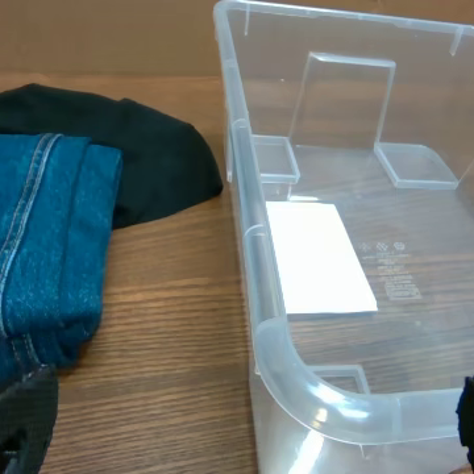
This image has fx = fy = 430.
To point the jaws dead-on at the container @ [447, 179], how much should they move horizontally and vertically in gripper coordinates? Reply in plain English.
Go 19.5 cm right and 7.1 cm down.
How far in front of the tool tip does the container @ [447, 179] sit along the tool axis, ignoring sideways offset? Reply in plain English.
36.2 cm from the fingertips.
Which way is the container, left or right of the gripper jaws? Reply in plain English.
Right, that's it.
